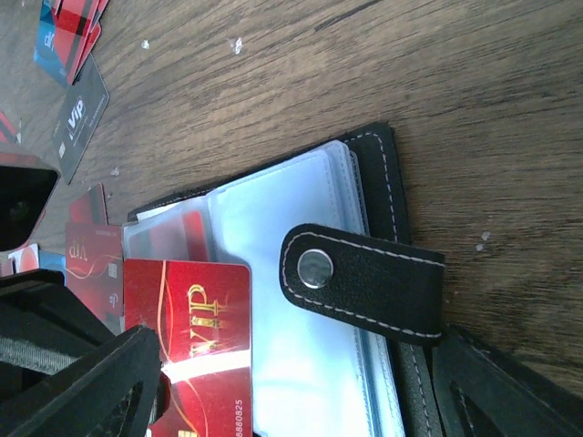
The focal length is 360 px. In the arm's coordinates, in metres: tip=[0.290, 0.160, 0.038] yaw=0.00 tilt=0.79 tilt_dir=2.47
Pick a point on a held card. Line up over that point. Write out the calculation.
Held card: at (196, 329)
Where the gripper would land: (331, 331)
Gap right in the image ≈ -0.057 m
Gap up in the image ≈ -0.008 m
Image right, in the arm's axes = (cos(yaw), sin(yaw)) = (cos(0.00), sin(0.00)) = (1.000, 0.000)
Image up, in the arm's axes = (-sin(yaw), cos(yaw)) = (0.000, 1.000)
Move = gap right × image right + gap up × image up = -0.057 × (1.000, 0.000) + (-0.008) × (0.000, 1.000) = (-0.057, -0.008) m
New position = tip + move = (0.290, 0.160) + (-0.057, -0.008) = (0.233, 0.152) m
Length of the move = √((-0.057)² + (-0.008)²) = 0.058 m
Lined up already (within 0.02 m)? 0.058 ≥ 0.02, so no
